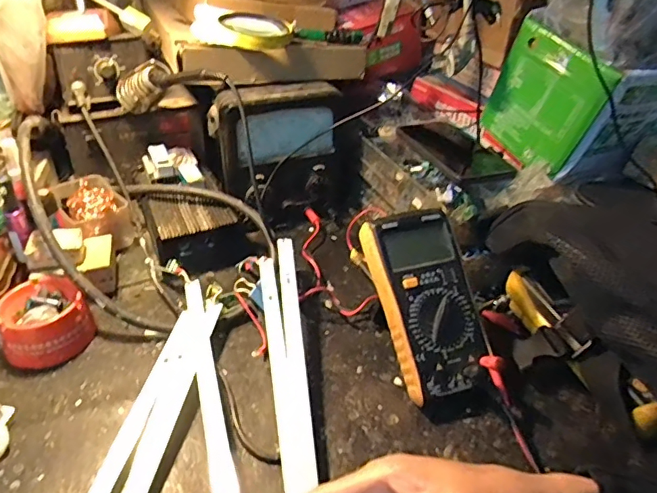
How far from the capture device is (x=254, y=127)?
601mm

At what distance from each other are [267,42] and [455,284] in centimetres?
36.3

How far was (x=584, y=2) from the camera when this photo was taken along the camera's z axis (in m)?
0.462

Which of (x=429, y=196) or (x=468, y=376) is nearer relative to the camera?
(x=468, y=376)

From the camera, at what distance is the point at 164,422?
39.7 centimetres

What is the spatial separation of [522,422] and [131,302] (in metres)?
0.409

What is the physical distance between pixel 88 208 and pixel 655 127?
0.641m

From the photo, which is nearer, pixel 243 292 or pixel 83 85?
pixel 243 292

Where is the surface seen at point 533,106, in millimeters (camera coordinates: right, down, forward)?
(221, -152, 556)

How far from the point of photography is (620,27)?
1.493ft

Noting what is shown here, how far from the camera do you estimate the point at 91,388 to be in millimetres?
441

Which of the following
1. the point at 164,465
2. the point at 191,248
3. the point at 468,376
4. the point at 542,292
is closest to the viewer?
the point at 164,465

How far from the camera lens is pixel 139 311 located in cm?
53.6

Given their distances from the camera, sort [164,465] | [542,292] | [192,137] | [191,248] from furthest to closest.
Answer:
[192,137] > [191,248] > [542,292] > [164,465]

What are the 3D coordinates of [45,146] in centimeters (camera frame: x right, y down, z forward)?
(-40.0, -14.1, 66.5)

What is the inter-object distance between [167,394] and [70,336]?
0.428 ft

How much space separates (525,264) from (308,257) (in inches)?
9.17

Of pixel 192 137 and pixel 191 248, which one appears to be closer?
pixel 191 248

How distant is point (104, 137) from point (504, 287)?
551mm

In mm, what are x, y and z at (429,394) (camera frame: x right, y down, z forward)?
(84, 125, 435)

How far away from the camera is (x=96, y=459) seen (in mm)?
386

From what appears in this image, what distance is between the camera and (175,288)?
571 millimetres

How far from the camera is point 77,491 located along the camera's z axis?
0.364m
